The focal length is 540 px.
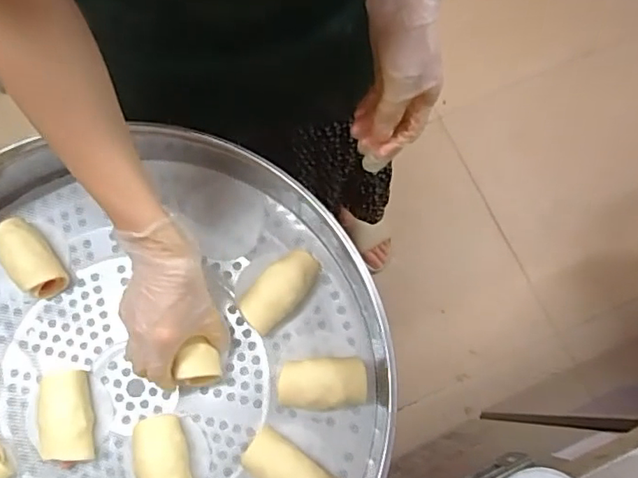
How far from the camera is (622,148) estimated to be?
150.0 cm

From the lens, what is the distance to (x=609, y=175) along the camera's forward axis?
4.855ft

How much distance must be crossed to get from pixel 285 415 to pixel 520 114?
1.392m

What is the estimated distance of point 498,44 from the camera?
1.728 metres

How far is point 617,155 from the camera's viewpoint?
1497 mm

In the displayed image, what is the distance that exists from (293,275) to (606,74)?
143.7 centimetres

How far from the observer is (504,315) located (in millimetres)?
1275

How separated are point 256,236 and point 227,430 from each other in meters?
0.211

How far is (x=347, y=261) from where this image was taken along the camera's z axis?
0.590m

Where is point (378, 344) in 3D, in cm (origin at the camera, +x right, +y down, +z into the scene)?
(6.0, 11.3, 56.2)

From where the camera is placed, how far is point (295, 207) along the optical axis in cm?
60.1

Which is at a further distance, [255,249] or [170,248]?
[255,249]

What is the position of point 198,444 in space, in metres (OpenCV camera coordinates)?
(-0.124, 0.212, 0.525)

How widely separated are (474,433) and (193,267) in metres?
0.725

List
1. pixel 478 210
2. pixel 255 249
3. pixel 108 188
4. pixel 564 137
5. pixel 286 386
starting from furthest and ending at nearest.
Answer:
pixel 564 137
pixel 478 210
pixel 255 249
pixel 286 386
pixel 108 188

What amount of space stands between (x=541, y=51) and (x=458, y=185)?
0.597 m

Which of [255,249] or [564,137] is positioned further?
[564,137]

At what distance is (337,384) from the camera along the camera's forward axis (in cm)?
50.9

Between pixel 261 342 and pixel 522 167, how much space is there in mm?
1250

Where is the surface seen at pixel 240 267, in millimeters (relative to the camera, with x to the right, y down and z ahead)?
(-89, 34, 584)

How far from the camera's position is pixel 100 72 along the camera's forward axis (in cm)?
41.0

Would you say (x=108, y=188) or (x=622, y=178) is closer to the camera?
(x=108, y=188)

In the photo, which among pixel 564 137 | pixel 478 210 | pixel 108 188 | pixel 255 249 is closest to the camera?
pixel 108 188
